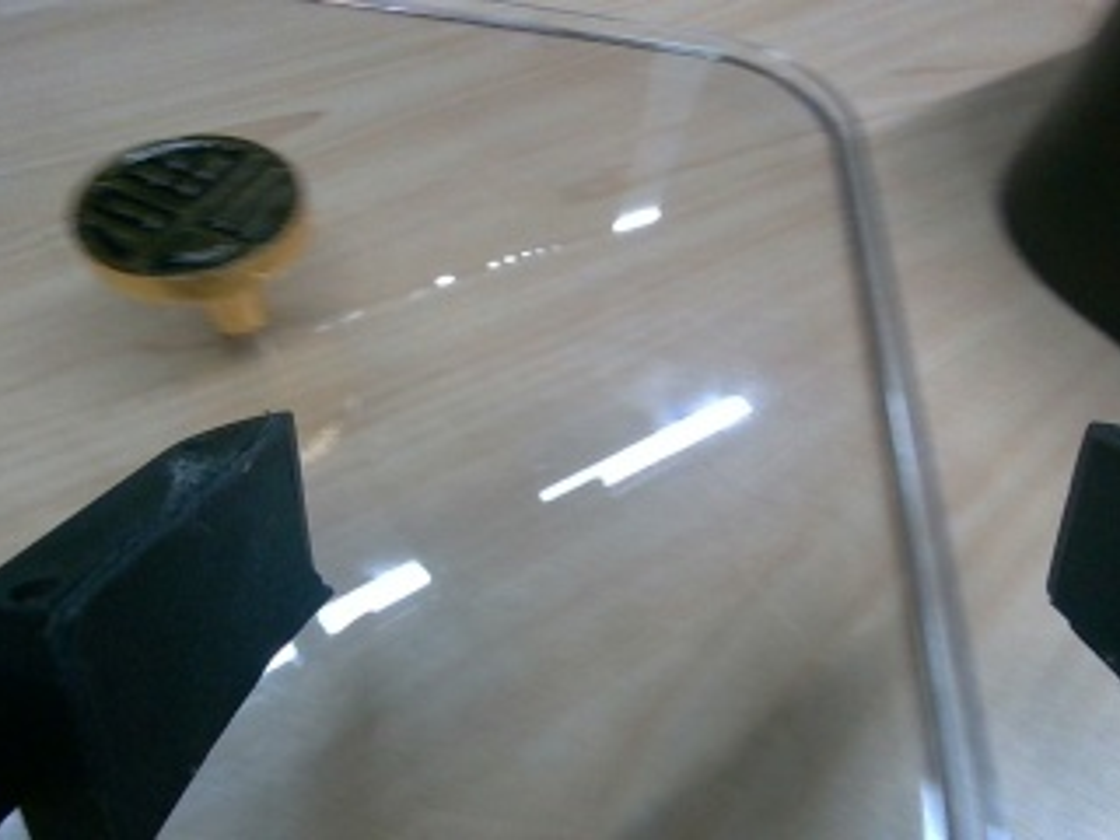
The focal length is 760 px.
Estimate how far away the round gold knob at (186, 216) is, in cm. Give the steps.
Actual span ≈ 3.2 cm
Edges: (100, 173), (288, 267)
Span in the image = sqrt((288 - 100)^2 + (267 - 173)^2) = 210 px
Depth = focal length * actual span / span in the image = 760 * 3.2 / 210 = 11.6 cm
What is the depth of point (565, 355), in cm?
14.7
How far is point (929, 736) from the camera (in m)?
0.114
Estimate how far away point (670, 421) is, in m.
0.141
